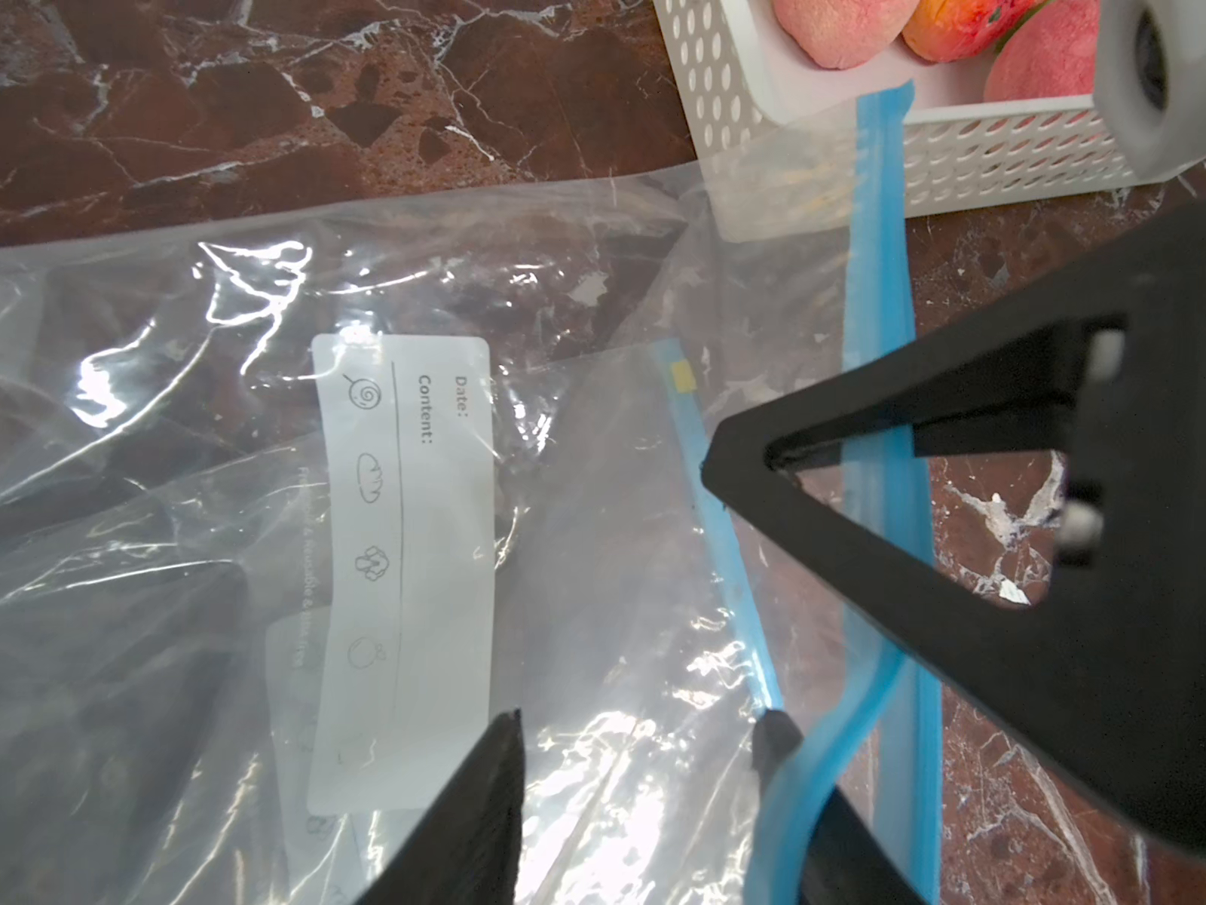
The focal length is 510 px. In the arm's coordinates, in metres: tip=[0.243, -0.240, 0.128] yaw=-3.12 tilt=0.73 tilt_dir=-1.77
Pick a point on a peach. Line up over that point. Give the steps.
Peach: at (841, 32)
Spot straight below the gripper: (585, 654)
Offset right in the image: about 0.123 m
Offset up in the image: about 0.284 m
Image right, in the arm's axes = (cos(yaw), sin(yaw)) = (cos(-3.12), sin(-3.12)) = (-1.000, -0.022)
Image up, in the arm's axes = (-sin(yaw), cos(yaw)) = (0.022, -1.000)
Move = offset right * image right + offset up * image up = 0.123 * (-1.000, -0.022) + 0.284 * (0.022, -1.000) = (-0.117, -0.287) m
Goal = tip + move = (0.243, -0.240) + (-0.117, -0.287) = (0.126, -0.527) m
Length of the move = sqrt((-0.117)^2 + (-0.287)^2) = 0.310 m
Lined up before the move (within 0.02 m)? 0.310 >= 0.02, so no
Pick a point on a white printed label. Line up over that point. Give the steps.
White printed label: at (414, 620)
Spot straight below the gripper: (585, 654)
Offset right in the image: about -0.068 m
Offset up in the image: about 0.014 m
Image right, in the arm's axes = (cos(yaw), sin(yaw)) = (cos(-3.12), sin(-3.12)) = (-1.000, -0.022)
Image up, in the arm's axes = (-sin(yaw), cos(yaw)) = (0.022, -1.000)
Move = offset right * image right + offset up * image up = -0.068 * (-1.000, -0.022) + 0.014 * (0.022, -1.000) = (0.068, -0.013) m
Goal = tip + move = (0.243, -0.240) + (0.068, -0.013) = (0.311, -0.253) m
Length of the move = sqrt(0.068^2 + (-0.013)^2) = 0.069 m
Lined up before the move (within 0.02 m)? 0.069 >= 0.02, so no
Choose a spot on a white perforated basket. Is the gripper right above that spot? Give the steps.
White perforated basket: at (1012, 152)
Spot straight below the gripper: (585, 654)
Offset right in the image: about 0.190 m
Offset up in the image: about 0.207 m
Image right, in the arm's axes = (cos(yaw), sin(yaw)) = (cos(-3.12), sin(-3.12)) = (-1.000, -0.022)
Image up, in the arm's axes = (-sin(yaw), cos(yaw)) = (0.022, -1.000)
Move = offset right * image right + offset up * image up = 0.190 * (-1.000, -0.022) + 0.207 * (0.022, -1.000) = (-0.185, -0.211) m
Goal = tip + move = (0.243, -0.240) + (-0.185, -0.211) = (0.058, -0.451) m
Length of the move = sqrt((-0.185)^2 + (-0.211)^2) = 0.281 m
Lined up (within 0.02 m)? 0.281 >= 0.02, so no
